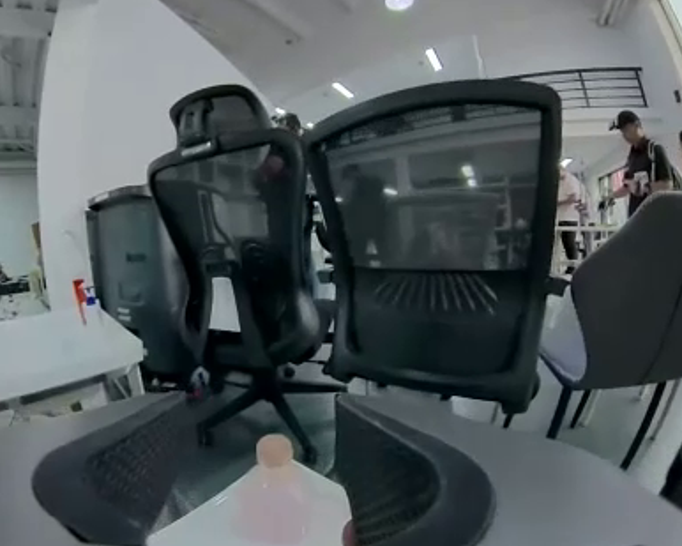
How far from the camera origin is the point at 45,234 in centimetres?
76.1

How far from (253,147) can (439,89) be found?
0.408 metres

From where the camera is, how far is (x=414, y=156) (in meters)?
0.449

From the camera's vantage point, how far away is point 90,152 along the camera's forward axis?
3.310ft

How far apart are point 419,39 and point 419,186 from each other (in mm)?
5931

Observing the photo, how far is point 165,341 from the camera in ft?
3.204

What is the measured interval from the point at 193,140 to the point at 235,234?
0.272m

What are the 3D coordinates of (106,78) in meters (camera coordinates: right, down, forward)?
(-1.510, -1.362, 1.091)

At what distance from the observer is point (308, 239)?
707 mm

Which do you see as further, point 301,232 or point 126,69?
point 126,69

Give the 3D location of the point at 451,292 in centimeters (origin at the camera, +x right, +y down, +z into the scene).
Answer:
(22.6, 4.0, 55.0)

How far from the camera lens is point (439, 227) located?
50.6cm

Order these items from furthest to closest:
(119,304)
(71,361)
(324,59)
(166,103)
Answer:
1. (324,59)
2. (166,103)
3. (119,304)
4. (71,361)

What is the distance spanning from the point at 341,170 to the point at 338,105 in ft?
20.092

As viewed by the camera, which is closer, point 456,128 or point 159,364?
point 456,128

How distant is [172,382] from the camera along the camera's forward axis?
1000mm

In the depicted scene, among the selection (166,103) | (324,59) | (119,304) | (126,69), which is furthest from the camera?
(324,59)

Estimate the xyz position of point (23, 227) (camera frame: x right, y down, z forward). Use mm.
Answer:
(-3914, -563, 1823)

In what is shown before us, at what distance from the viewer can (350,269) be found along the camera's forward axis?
2.125 feet

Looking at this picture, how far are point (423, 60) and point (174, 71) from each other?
15.876ft

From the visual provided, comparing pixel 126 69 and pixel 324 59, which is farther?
pixel 324 59

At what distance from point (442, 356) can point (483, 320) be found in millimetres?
108

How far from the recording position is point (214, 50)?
2165mm
